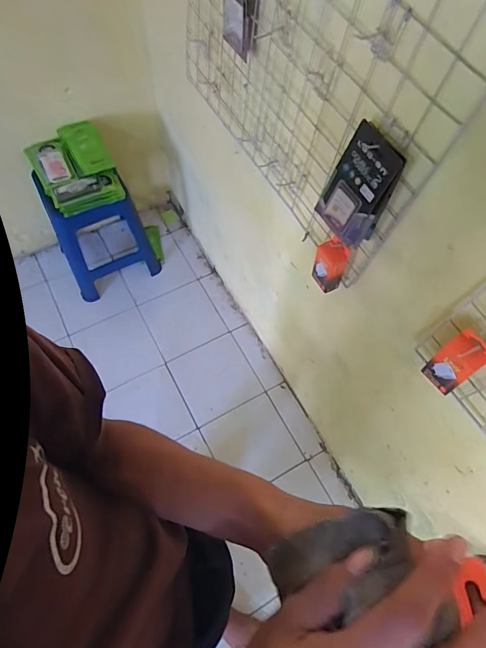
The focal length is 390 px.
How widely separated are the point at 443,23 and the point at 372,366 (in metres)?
0.648

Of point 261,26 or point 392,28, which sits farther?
point 261,26

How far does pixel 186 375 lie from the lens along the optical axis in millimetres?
1560

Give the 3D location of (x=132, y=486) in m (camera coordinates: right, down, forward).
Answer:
(-0.107, 0.158, 0.383)

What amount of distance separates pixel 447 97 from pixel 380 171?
0.399 ft

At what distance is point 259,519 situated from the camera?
289mm

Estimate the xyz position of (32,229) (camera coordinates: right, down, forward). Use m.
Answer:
(-0.952, -0.426, 1.779)

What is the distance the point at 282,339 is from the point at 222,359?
0.278 m

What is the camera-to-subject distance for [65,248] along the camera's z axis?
1.502m

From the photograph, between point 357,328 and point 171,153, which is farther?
point 171,153

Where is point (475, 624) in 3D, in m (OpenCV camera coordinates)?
(0.115, 0.149, 0.195)

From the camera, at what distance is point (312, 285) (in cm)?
103.2

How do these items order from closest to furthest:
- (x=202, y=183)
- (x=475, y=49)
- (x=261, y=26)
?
(x=475, y=49) < (x=261, y=26) < (x=202, y=183)

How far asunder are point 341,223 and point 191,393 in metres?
1.031

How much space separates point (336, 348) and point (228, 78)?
27.95 inches

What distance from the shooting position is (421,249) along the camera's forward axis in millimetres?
632

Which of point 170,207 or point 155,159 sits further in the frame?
point 170,207

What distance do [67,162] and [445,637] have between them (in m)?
1.572

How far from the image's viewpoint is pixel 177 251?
1819mm

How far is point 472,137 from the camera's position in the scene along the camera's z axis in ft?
1.584

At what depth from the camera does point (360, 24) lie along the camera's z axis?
54.6 cm

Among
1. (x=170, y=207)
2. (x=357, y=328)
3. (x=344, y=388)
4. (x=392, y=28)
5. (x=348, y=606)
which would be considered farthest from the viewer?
(x=170, y=207)

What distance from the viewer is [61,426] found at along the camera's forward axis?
32.3cm
